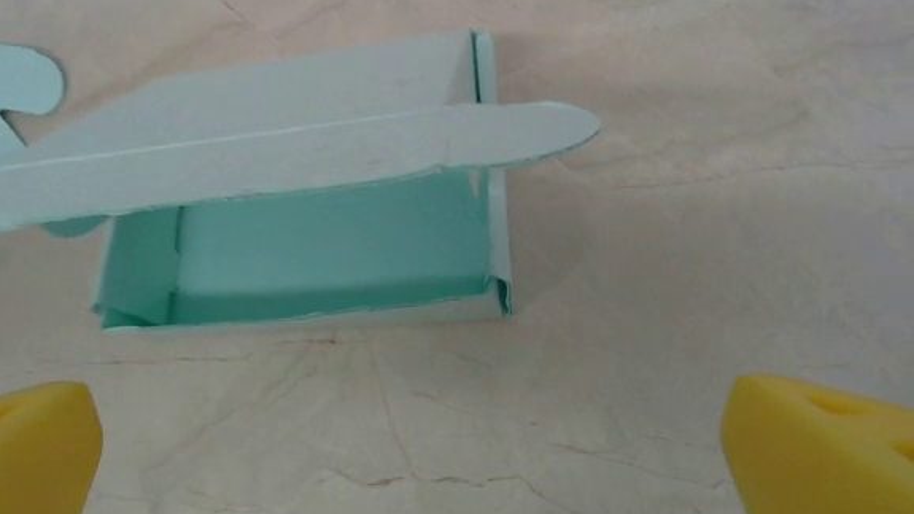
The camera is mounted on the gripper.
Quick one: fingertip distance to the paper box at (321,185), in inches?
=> 2 inches.
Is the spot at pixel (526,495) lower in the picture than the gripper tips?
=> Yes.
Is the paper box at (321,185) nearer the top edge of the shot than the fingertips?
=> Yes.
